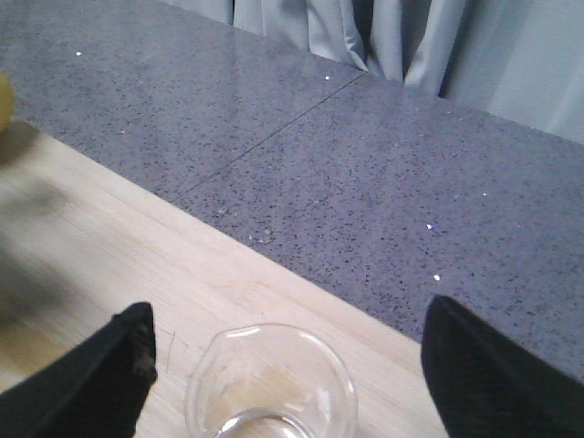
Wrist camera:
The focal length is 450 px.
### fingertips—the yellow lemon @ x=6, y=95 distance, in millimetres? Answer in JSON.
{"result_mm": 277}

